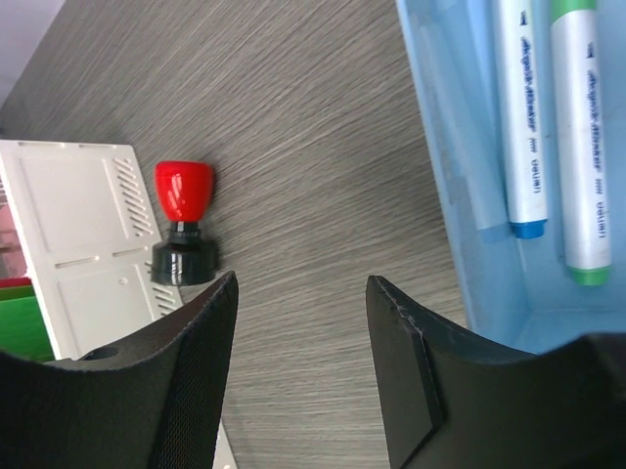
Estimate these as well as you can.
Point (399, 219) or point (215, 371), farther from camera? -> In this photo, of point (399, 219) and point (215, 371), the more distant one is point (399, 219).
